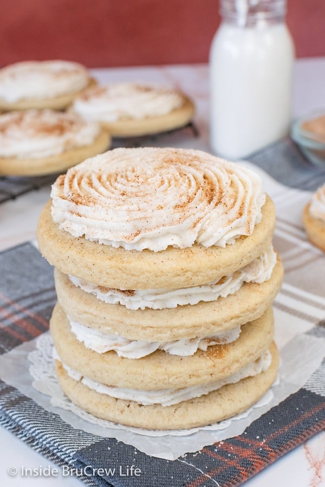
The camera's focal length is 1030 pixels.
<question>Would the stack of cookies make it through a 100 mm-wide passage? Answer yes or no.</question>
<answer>yes</answer>
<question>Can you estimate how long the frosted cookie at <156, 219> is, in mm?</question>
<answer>90 mm</answer>
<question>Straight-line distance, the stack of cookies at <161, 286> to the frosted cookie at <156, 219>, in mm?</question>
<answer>25 mm</answer>
